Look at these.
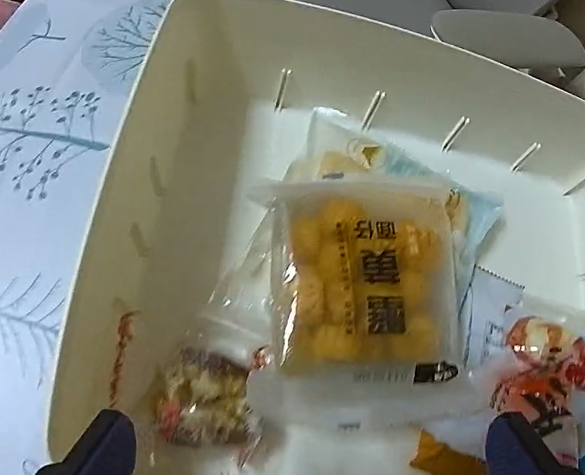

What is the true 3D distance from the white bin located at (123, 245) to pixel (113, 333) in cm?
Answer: 3.9
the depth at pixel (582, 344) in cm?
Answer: 19.1
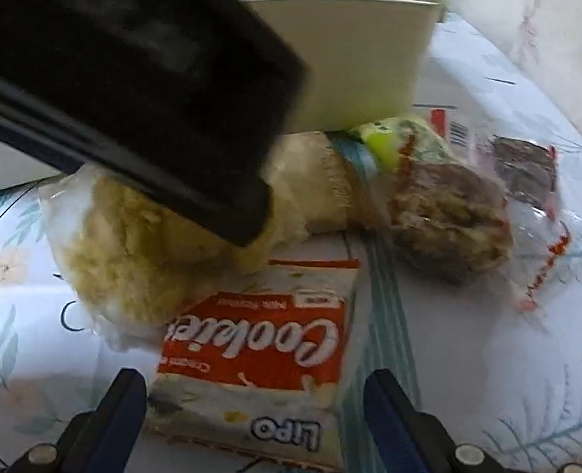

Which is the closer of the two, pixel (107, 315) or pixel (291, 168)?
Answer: pixel (107, 315)
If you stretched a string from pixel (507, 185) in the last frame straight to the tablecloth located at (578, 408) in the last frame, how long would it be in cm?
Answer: 11.7
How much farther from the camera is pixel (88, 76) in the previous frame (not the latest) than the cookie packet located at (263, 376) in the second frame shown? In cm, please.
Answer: 17.6
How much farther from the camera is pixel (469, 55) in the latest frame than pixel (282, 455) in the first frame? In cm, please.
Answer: 9.8
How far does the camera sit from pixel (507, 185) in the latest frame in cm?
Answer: 18.9
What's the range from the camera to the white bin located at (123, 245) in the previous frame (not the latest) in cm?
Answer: 20.2
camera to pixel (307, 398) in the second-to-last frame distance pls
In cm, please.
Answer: 18.5
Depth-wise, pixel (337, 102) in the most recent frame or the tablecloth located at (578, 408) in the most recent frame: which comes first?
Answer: tablecloth located at (578, 408) in the most recent frame
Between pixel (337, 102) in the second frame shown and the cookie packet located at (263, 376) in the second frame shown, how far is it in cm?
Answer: 14.3
